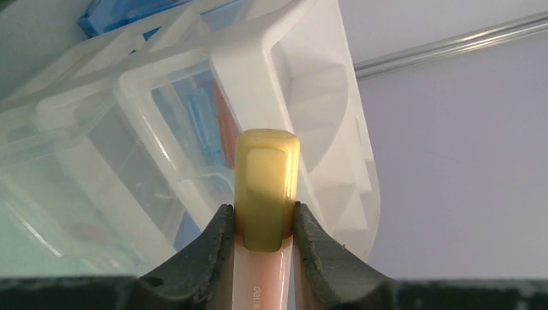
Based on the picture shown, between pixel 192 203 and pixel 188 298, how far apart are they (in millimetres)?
214

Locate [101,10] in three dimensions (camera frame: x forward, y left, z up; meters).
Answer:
(0.410, 0.193, 0.161)

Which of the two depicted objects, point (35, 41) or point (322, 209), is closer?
point (322, 209)

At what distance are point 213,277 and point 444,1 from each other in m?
0.765

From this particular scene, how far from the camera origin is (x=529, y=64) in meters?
0.728

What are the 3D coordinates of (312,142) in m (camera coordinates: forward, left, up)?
(0.268, -0.029, 0.009)

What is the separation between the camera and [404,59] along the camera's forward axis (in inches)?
31.24

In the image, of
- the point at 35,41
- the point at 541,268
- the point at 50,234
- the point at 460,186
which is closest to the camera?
the point at 50,234

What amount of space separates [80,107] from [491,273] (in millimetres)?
673

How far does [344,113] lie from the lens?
296 mm

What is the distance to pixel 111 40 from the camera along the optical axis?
0.333 metres

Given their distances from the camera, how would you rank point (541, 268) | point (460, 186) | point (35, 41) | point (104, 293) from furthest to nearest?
point (460, 186)
point (541, 268)
point (35, 41)
point (104, 293)

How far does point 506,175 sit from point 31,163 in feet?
2.403

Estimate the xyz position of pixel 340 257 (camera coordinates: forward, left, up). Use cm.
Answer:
(9.0, -1.6, -2.6)

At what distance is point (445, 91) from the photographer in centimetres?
76.5

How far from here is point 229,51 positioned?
19.6 centimetres

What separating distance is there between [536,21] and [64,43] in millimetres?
840

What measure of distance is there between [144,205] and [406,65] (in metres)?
0.679

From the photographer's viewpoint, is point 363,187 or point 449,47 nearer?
point 363,187

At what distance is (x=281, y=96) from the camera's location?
0.678 ft

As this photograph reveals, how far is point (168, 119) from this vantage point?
24.4cm

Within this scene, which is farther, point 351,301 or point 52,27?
point 52,27

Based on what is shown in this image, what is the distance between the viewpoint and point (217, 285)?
7.9 cm
